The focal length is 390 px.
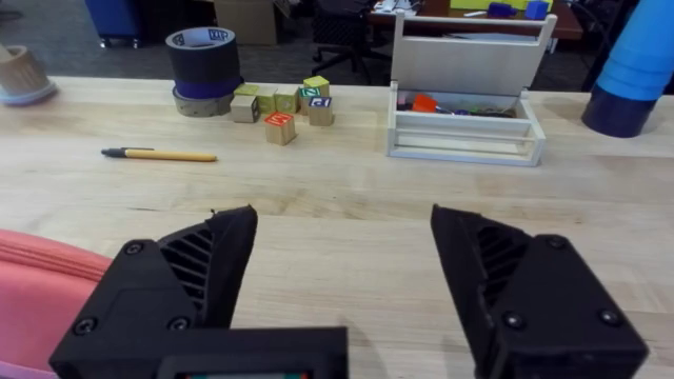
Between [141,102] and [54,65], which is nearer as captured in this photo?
[141,102]

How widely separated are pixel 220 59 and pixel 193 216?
0.238 m

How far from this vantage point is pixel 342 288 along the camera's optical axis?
335 mm

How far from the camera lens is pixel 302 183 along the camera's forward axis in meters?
0.446

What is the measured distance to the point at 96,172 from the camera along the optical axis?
1.522 feet

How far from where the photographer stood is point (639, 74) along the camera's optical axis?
0.470 meters

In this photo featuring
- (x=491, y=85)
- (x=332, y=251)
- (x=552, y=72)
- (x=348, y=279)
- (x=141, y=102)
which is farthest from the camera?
(x=552, y=72)

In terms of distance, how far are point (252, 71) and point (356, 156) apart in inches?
96.84

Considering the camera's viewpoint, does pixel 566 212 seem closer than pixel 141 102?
Yes

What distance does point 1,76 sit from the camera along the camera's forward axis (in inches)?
22.24

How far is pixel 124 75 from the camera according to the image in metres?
2.703

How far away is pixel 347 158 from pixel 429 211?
0.425 feet

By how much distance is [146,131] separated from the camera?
0.535 m

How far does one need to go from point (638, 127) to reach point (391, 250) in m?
0.400

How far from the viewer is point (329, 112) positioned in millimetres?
530

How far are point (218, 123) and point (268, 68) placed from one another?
2.356 meters

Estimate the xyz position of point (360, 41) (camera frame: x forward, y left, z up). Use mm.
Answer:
(2737, -135, 1015)

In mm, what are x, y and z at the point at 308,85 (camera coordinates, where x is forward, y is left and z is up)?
(577, 50, 148)

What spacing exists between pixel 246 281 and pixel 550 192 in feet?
1.116

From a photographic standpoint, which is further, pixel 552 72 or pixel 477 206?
pixel 552 72

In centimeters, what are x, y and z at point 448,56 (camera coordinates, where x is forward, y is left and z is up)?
(49.0, -13.5, 16.3)

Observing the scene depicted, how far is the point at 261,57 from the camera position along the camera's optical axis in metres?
2.929

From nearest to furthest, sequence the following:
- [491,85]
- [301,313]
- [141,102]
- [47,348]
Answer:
[47,348] < [301,313] < [491,85] < [141,102]
